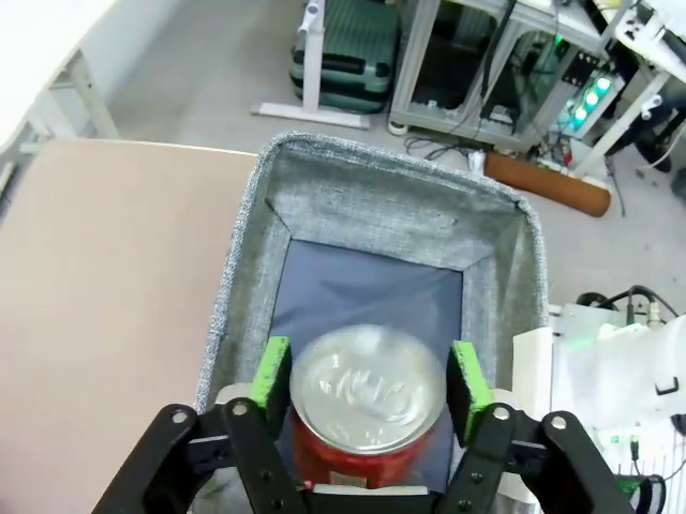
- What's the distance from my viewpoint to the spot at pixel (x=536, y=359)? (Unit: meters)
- The spot at pixel (x=536, y=359) sits about 0.245 m away.
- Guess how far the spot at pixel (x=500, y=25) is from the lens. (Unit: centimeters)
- It's about 95.4 cm away.
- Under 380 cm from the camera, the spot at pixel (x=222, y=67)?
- yep
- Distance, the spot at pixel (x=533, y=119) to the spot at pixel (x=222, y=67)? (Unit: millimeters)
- 1361 mm or so.
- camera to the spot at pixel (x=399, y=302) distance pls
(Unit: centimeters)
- Roughly 33.1 cm from the viewpoint.
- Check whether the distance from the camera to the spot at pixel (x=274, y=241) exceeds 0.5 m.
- nope
